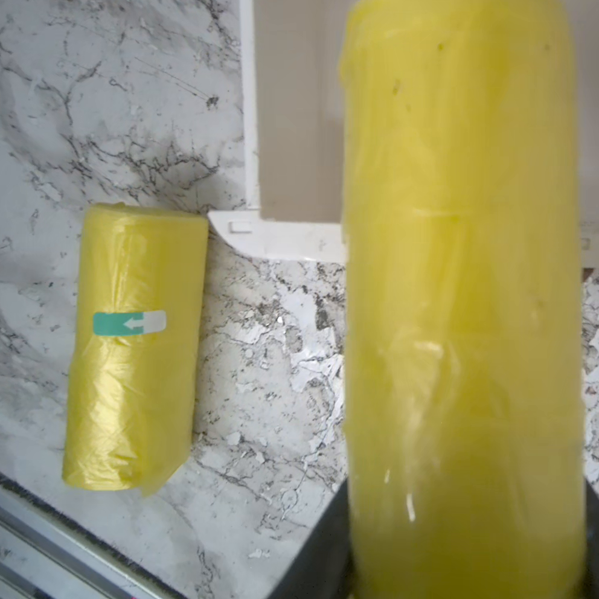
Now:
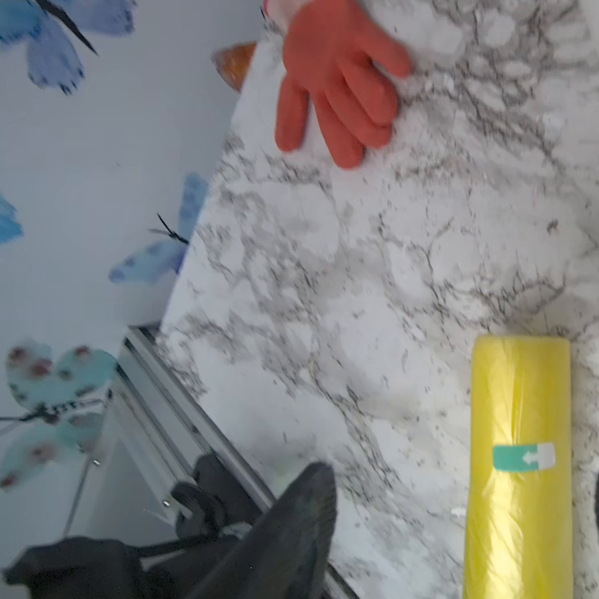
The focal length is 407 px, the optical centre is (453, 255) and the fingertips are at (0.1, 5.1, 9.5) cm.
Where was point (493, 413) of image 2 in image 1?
[97, 283]
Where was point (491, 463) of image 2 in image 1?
[91, 328]
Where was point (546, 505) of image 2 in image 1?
[150, 362]
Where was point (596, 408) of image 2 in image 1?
[234, 281]
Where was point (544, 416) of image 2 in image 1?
[155, 287]
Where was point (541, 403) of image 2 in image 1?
[151, 275]
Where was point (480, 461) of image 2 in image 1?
[83, 326]
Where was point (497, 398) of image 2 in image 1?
[101, 268]
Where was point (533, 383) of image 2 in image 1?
[142, 256]
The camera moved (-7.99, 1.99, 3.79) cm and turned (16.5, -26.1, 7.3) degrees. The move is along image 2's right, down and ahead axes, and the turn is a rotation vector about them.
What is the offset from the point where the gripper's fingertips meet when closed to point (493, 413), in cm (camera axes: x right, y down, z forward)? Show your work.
Match in image 1: (97, 283)
Lens distortion: small
With the camera's turn undone = (97, 283) rotated by (-16.5, 26.1, -7.3) degrees = (343, 415)
Parallax in x = 343 - 493 = -150 px
Pixels from centre = 343 - 453 = -110 px
Depth = (focal length · move right - pixels from centre · move ahead) / parallax = (407 · (-7.99) - (-110) · 3.79) / (-150) = (-3251.93 - (-416.9)) / (-150) = -2835.03 / (-150) = 18.9 cm
Right of the camera ≈ 1.8 cm
Down from the camera ≈ 6.9 cm
Offset = (right, down, depth) - fingertips = (1.8, 6.9, 18.9) - (0.1, 5.1, 9.5) = (1.7, 1.8, 9.4) cm
Would closing now pinch that exact spot? no
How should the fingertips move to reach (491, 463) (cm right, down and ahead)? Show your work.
Match in image 1: (91, 328)
Lens distortion: small
With the camera's turn undone = (91, 328) rotated by (-16.5, 26.1, -7.3) degrees = (338, 456)
Parallax in x = 338 - 491 = -153 px
Pixels from centre = 338 - 453 = -115 px
Depth = (focal length · move right - pixels from centre · move ahead) / parallax = (407 · (-7.99) - (-115) · 3.79) / (-153) = (-3251.93 - (-435.85)) / (-153) = -2816.08 / (-153) = 18.4 cm
Right of the camera ≈ 1.7 cm
Down from the camera ≈ 8.8 cm
Offset = (right, down, depth) - fingertips = (1.7, 8.8, 18.4) - (0.1, 5.1, 9.5) = (1.6, 3.7, 8.9) cm
Would closing now pinch that exact spot? no
